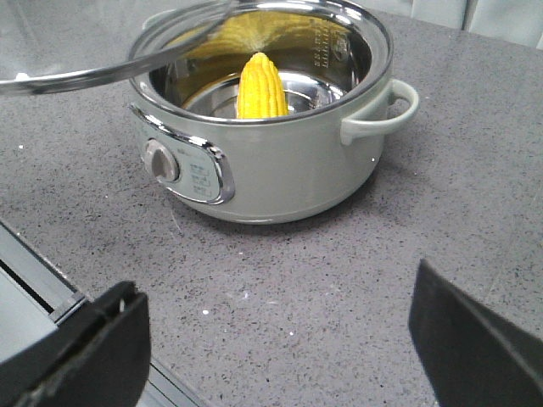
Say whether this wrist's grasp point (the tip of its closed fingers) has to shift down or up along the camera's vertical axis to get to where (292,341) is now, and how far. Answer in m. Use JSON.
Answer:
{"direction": "down", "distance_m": 0.084}

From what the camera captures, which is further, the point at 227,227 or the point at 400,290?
the point at 227,227

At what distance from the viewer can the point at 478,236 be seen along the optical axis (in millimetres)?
386

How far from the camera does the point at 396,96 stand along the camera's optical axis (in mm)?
352

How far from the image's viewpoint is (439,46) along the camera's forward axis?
628 mm

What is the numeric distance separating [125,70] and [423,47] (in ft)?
1.553

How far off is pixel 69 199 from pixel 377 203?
12.81 inches

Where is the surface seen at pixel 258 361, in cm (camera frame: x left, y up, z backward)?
(0.8, -12.8, -31.9)

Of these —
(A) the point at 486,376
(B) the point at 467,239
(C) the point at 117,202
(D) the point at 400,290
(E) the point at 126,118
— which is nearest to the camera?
(A) the point at 486,376

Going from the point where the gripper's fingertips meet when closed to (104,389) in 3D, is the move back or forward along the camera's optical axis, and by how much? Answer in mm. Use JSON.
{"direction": "back", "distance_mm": 24}

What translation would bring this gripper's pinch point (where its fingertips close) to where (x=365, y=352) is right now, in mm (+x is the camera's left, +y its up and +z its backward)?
(-70, -89, -203)

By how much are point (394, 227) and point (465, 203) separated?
7.9 cm

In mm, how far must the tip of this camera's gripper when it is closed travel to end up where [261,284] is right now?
253

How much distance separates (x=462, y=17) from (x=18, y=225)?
0.666 m

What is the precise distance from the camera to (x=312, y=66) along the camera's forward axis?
47.6cm

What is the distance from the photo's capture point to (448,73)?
0.578 metres

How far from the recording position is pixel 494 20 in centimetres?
62.4

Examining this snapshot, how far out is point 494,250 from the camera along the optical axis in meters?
0.375

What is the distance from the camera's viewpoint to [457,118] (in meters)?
0.510

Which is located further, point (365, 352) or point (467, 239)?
point (467, 239)

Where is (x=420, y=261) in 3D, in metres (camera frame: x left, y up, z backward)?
(-0.133, -0.059, -0.367)

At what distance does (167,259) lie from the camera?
0.389 metres

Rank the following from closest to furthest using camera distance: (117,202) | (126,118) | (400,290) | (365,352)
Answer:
1. (365,352)
2. (400,290)
3. (117,202)
4. (126,118)

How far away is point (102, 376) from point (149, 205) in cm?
36.0

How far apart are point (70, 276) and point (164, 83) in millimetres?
202

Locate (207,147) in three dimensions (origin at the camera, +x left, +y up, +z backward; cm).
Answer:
(4.7, 3.5, -31.8)

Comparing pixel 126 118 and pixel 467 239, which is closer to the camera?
pixel 467 239
